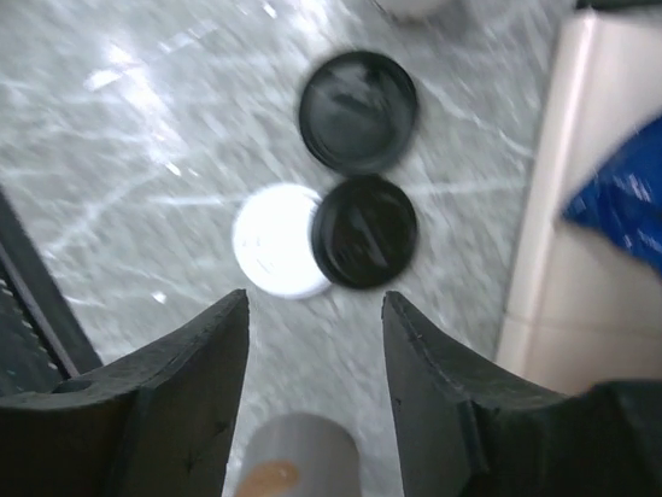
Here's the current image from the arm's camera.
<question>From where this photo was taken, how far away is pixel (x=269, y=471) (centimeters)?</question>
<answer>around 34 cm</answer>
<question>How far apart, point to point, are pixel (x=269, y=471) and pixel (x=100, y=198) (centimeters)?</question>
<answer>around 25 cm</answer>
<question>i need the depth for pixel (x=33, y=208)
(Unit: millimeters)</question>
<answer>around 382 mm</answer>
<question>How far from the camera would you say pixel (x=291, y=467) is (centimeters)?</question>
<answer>around 34 cm</answer>
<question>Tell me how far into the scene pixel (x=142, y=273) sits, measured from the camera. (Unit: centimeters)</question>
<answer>around 39 cm</answer>
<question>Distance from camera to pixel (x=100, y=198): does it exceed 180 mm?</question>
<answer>yes</answer>
